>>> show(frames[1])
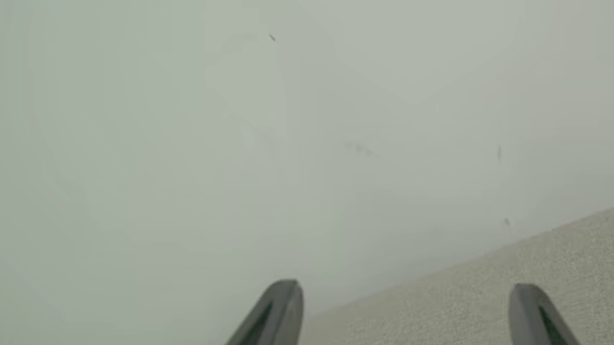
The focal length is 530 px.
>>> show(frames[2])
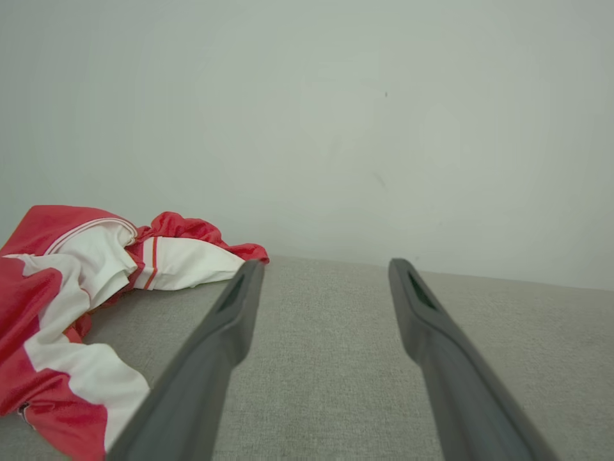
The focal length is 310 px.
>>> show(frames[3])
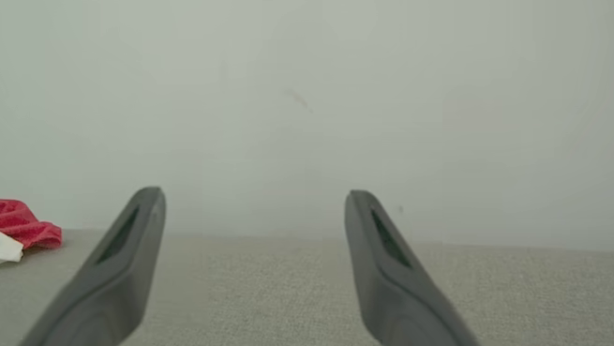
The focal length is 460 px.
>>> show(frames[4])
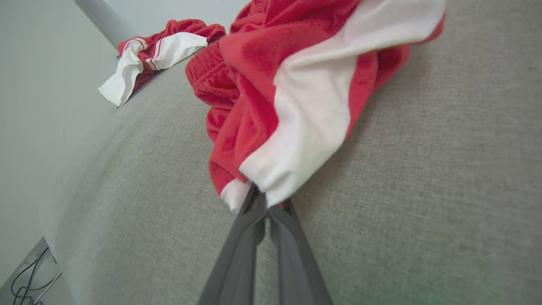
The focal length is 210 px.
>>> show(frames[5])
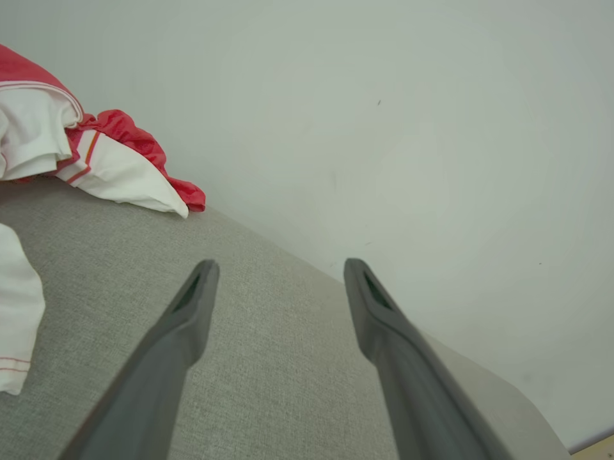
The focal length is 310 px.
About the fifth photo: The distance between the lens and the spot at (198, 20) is 20 inches.
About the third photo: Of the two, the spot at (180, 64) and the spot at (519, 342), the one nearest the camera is the spot at (519, 342).
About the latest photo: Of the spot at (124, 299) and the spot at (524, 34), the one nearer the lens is the spot at (124, 299).
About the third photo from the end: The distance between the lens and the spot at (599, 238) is 24 inches.
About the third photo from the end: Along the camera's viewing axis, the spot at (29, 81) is 29 inches out.
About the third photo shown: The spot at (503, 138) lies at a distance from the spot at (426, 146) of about 4 inches.
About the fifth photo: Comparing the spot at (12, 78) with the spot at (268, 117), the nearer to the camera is the spot at (12, 78).
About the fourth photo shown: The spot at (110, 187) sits 8 inches from the camera.
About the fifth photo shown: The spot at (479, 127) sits 25 inches from the camera.
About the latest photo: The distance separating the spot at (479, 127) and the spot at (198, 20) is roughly 21 inches.
